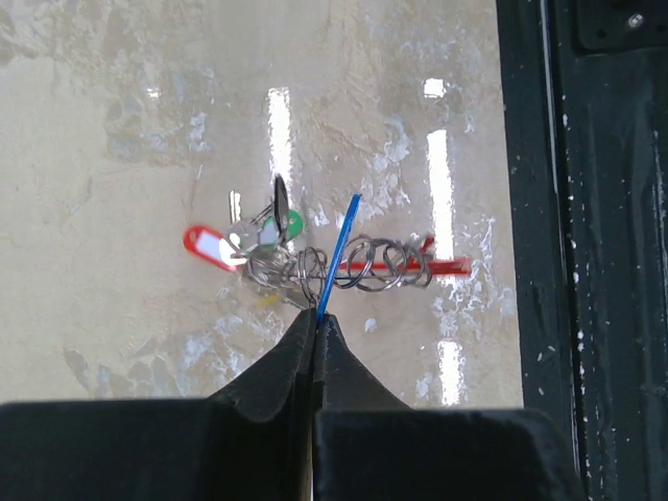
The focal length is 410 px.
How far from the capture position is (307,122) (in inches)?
11.79

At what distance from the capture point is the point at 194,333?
301 millimetres

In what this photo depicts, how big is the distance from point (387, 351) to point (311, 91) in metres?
0.199

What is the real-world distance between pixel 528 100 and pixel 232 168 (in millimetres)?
224

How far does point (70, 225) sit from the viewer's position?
0.996ft

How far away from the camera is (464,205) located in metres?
0.297

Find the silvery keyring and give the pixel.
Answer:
(360, 266)

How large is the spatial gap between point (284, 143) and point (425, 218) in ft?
0.385

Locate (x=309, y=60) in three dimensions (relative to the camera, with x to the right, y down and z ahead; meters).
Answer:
(-0.023, -0.143, 0.300)

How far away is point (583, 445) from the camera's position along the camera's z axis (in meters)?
0.293

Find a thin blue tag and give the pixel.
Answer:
(339, 249)

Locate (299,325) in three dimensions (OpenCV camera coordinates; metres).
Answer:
(-0.013, 0.023, 0.130)

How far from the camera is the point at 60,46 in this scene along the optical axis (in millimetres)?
304

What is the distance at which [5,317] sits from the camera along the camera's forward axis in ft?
1.000

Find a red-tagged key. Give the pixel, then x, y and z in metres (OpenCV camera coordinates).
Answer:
[210,247], at (-0.096, -0.004, 0.300)

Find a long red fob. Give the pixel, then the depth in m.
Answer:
[444,267], 0.297 m

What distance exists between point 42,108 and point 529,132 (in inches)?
14.39

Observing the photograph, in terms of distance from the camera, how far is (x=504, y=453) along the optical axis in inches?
1.25
